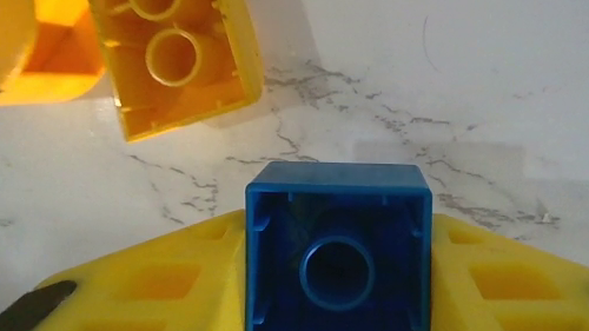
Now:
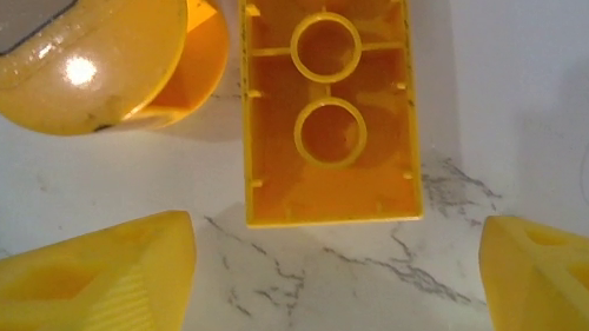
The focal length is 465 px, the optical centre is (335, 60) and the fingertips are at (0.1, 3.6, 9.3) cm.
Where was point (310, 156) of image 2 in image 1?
[163, 79]
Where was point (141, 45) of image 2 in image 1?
[5, 26]
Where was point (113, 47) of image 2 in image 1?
out of view
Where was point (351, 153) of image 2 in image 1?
[193, 69]
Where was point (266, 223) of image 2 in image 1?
[139, 136]
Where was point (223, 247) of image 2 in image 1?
[150, 176]
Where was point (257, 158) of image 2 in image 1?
[124, 91]
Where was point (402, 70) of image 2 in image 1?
out of view
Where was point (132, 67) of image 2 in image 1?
[2, 44]
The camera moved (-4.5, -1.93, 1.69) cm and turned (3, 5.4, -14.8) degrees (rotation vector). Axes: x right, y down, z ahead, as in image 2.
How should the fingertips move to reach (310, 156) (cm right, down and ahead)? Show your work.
Same point in image 1: (163, 79)
Lens distortion: small
With the camera's turn undone = (163, 79) rotated by (-3, -5.4, 14.8) degrees = (109, 52)
Parallax in x = 109 - 310 = -201 px
Pixels from centre = 109 - 335 = -226 px
Depth = (focal length · move right - pixels from centre · move ahead) / parallax = (465 · (-4.5) - (-226) · 1.69) / (-201) = (-2092.5 - (-381.94)) / (-201) = -1710.56 / (-201) = 8.5 cm
Right of the camera = (x - centre x) · depth / focal length = (310 - 335) · 8.5 / 465 = -0.5 cm
Down from the camera = (y - centre y) · depth / focal length = (156 - 60) · 8.5 / 465 = 1.8 cm
Offset = (right, down, depth) - fingertips = (-0.5, 1.8, 8.5) - (0.1, 3.6, 9.3) = (-0.6, -1.8, -0.8) cm
Between the fingers? no
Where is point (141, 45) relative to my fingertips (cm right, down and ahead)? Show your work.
Same point in image 1: (5, 26)
Lens distortion: small
With the camera's turn undone = (5, 26) rotated by (-3, -5.4, 14.8) degrees = (-44, -46)
Parallax in x = -44 - 141 = -185 px
Pixels from centre = -44 - 335 = -379 px
Depth = (focal length · move right - pixels from centre · move ahead) / parallax = (465 · (-4.5) - (-379) · 1.69) / (-185) = (-2092.5 - (-640.51)) / (-185) = -1451.99 / (-185) = 7.8 cm
Right of the camera = (x - centre x) · depth / focal length = (141 - 335) · 7.8 / 465 = -3.3 cm
Down from the camera = (y - centre y) · depth / focal length = (45 - 60) · 7.8 / 465 = -0.3 cm
Offset = (right, down, depth) - fingertips = (-3.3, -0.3, 7.8) - (0.1, 3.6, 9.3) = (-3.4, -3.9, -1.5) cm
Between the fingers? no
